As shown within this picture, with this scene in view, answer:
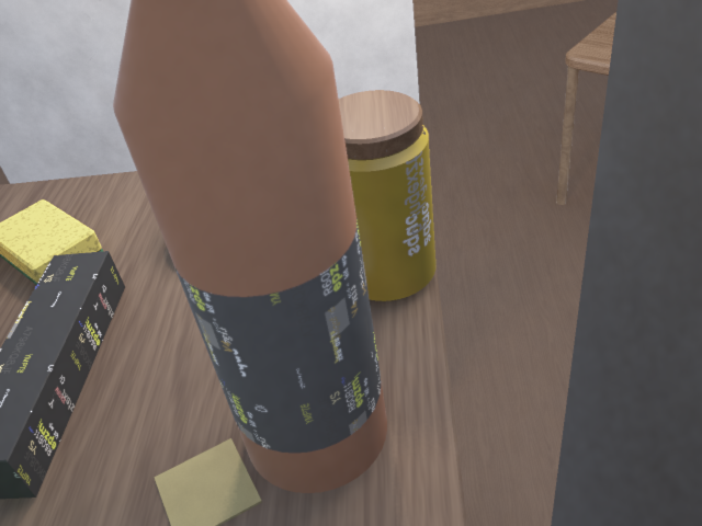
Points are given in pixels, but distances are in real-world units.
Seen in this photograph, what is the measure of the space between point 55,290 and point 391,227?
0.251 m

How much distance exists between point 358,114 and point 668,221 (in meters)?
0.257

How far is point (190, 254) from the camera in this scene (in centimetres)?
27.7

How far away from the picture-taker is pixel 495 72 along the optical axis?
2.698 metres

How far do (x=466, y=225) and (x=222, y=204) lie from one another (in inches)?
69.56

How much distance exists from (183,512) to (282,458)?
7.1 cm

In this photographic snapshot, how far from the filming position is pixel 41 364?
0.433m

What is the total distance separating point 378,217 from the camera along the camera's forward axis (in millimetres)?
437

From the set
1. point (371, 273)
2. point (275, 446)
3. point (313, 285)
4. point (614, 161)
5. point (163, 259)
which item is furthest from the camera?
point (614, 161)

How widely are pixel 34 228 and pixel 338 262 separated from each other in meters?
0.393

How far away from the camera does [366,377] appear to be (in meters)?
0.352

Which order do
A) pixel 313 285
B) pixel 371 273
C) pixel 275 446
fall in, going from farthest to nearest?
pixel 371 273
pixel 275 446
pixel 313 285

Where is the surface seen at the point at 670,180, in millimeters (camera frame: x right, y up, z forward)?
(237, 61, 497)

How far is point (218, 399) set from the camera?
0.444 meters

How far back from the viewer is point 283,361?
30.9 centimetres

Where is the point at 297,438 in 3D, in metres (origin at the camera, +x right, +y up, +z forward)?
(-0.028, -0.091, 0.348)

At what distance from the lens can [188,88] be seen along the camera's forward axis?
9.06 inches

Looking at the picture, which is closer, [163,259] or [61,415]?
[61,415]

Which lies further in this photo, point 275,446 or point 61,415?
point 61,415

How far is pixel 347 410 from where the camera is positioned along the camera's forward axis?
348 mm

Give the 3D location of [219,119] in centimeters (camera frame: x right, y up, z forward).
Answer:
(-4.5, 5.0, 23.2)

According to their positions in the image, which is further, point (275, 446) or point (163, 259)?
point (163, 259)

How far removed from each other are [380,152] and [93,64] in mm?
725
